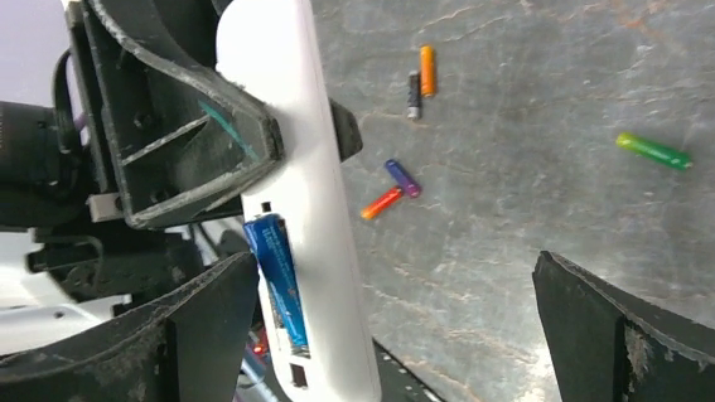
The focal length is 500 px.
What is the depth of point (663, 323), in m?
0.09
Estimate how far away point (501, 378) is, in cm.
34.5
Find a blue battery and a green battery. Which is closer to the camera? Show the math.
Blue battery: at (267, 237), depth ≈ 15.2 cm
Green battery: at (676, 159), depth ≈ 28.4 cm
Depths: 15.2 < 28.4
Answer: blue battery
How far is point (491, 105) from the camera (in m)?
0.38
